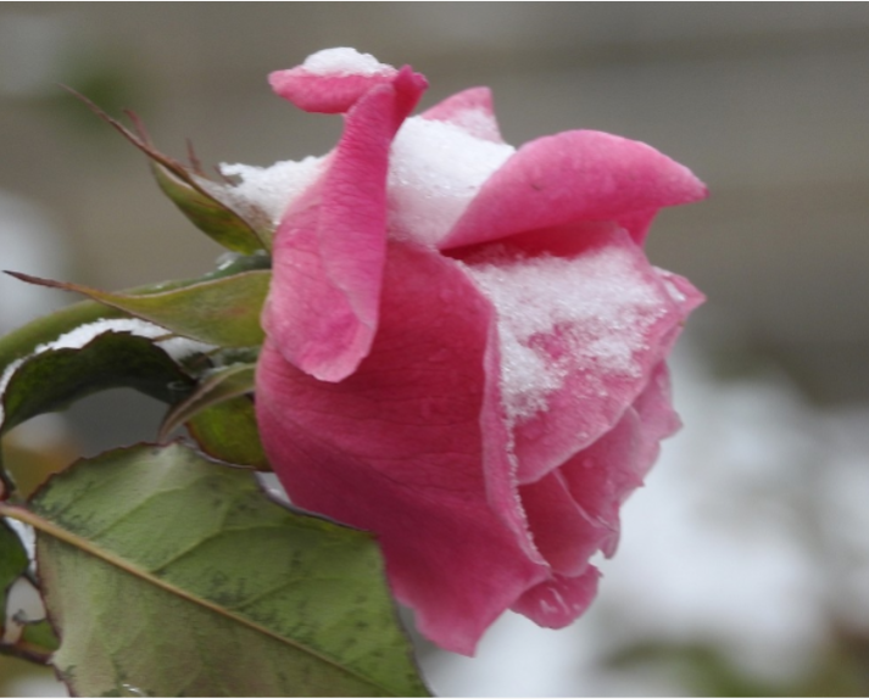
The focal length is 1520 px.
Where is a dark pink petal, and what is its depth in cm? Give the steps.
Location: (410, 448)
Edges: (391, 244), (468, 653)
Size in pixels = sqrt((468 - 391)^2 + (653 - 244)^2) = 416 px
Real size: about 4.3 cm
Depth = focal length * real size / size in pixels = 1520 * 4.3 / 416 = 15.7 cm
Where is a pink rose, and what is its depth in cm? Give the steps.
Location: (468, 341)
Edges: (410, 68), (507, 604)
Size in pixels = sqrt((507 - 410)^2 + (604 - 68)^2) = 545 px
Real size: about 5.6 cm
Depth = focal length * real size / size in pixels = 1520 * 5.6 / 545 = 15.6 cm
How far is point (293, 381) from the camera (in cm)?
15.8
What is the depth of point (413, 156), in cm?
16.5
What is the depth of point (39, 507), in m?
0.16
